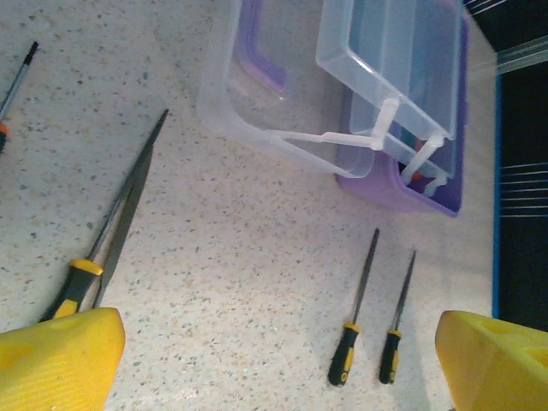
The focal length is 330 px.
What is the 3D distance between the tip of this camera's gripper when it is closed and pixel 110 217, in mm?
150

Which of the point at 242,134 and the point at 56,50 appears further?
the point at 242,134

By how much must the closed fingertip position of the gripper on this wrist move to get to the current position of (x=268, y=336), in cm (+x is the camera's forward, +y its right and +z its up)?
(18.7, -0.6, -7.7)

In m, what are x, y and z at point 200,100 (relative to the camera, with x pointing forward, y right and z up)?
(0.248, -0.054, 0.078)

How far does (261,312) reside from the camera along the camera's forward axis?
0.276 metres

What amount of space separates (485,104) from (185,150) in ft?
2.241

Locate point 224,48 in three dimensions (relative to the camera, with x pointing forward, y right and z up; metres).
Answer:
(0.236, -0.035, 0.111)

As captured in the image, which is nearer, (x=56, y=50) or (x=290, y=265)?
(x=56, y=50)

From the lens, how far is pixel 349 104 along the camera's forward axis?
1.184 ft

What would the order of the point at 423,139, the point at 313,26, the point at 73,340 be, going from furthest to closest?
the point at 313,26 > the point at 423,139 > the point at 73,340

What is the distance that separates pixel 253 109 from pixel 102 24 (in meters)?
0.121

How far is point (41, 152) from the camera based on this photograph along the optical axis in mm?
182

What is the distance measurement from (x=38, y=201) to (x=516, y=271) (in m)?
0.819

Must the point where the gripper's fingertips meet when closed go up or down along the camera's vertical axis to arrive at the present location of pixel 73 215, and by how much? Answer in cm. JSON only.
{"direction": "up", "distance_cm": 2.8}

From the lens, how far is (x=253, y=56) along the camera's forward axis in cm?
27.9

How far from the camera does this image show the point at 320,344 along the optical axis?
0.321 m

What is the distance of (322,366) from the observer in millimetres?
321

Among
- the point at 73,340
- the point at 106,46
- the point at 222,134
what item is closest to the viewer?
the point at 73,340

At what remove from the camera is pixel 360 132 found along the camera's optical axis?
23.7 centimetres

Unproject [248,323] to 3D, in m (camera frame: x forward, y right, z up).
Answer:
(0.268, -0.020, -0.095)

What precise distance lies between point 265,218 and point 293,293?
7.4 cm

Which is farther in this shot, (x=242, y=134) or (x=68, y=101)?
(x=242, y=134)

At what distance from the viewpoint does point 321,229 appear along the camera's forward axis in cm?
33.0

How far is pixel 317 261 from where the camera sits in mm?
323

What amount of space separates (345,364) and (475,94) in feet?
1.914

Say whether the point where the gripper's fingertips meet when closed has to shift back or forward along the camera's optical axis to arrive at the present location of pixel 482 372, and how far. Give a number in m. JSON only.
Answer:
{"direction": "back", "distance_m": 0.020}

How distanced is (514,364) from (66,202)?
21.0cm
